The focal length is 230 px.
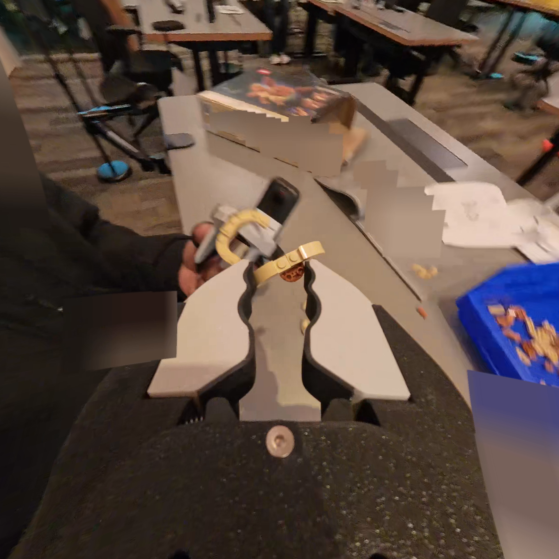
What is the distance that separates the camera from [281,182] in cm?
29.9

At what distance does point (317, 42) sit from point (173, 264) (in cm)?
499.3

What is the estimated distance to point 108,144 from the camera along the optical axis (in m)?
2.009

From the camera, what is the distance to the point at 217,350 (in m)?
0.074

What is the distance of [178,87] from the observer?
1.540 meters

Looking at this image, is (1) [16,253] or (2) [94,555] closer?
(2) [94,555]

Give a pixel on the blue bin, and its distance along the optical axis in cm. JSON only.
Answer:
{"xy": [514, 320], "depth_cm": 34.8}

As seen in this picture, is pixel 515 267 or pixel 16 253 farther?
pixel 515 267

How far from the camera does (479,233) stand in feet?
1.456

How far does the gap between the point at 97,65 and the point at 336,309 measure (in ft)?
14.944

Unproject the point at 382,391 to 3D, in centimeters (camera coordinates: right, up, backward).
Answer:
(2.8, -3.0, -6.4)

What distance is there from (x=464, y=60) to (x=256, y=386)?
19.693ft

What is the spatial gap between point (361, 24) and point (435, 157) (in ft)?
8.760

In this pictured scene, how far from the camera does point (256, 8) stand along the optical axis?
3171 mm

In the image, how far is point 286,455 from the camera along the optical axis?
0.048 meters

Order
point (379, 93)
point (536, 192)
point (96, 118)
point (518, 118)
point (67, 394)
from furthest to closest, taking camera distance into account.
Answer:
point (518, 118)
point (536, 192)
point (379, 93)
point (96, 118)
point (67, 394)

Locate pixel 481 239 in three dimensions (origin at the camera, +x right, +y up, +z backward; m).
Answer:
(0.377, 0.074, -0.438)

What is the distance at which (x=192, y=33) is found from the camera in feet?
4.465
